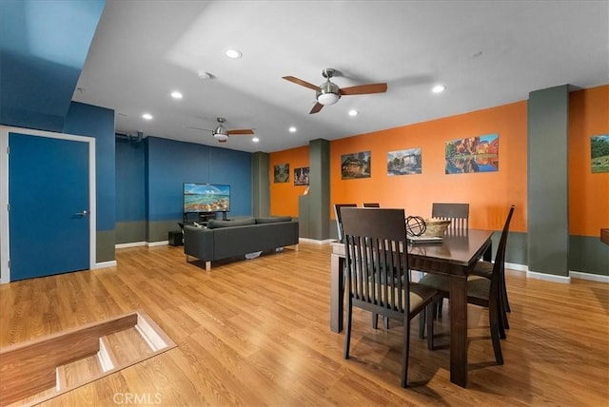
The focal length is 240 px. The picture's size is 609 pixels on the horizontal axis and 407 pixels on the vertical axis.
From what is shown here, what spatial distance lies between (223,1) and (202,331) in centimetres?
274

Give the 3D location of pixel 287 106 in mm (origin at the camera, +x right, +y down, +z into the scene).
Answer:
(-282, -1651, 4094)

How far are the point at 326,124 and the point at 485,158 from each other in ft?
9.68

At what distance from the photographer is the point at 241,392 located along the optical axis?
146cm

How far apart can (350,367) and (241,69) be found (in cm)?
322

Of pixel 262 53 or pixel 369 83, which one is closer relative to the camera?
pixel 262 53

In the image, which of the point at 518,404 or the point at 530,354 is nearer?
the point at 518,404

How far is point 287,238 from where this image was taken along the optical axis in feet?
17.2

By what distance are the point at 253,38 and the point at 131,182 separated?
538cm

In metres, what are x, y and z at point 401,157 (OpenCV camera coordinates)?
(2.08, -0.99, 5.20)

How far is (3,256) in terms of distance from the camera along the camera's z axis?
335cm

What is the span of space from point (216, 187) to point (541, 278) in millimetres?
7192

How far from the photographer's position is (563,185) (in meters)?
3.35

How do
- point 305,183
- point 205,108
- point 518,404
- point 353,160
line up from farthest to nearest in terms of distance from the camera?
point 305,183, point 353,160, point 205,108, point 518,404

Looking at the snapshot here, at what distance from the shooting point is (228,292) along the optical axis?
3.03 meters

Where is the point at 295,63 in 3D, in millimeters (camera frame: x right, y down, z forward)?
(-104, -1618, 2787)

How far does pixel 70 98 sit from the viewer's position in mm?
2971

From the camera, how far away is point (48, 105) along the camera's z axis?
120 inches

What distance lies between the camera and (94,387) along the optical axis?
1.50 meters

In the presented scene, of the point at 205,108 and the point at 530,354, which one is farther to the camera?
the point at 205,108

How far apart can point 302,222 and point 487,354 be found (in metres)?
5.18

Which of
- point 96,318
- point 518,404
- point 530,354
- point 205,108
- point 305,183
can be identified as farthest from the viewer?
point 305,183

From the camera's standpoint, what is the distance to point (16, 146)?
346cm
